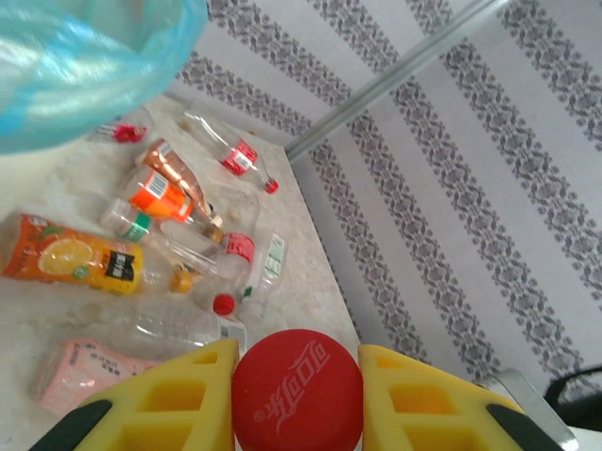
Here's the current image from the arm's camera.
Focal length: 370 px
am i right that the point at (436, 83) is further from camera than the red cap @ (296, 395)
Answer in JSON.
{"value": true}
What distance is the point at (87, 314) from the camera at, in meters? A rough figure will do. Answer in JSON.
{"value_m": 0.41}
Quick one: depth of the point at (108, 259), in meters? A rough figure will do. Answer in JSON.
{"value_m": 0.39}
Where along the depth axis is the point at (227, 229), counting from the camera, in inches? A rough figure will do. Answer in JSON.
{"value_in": 26}
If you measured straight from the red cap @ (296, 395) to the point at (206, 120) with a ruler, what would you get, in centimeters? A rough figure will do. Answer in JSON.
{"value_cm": 68}
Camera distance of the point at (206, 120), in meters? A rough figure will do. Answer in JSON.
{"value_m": 0.70}
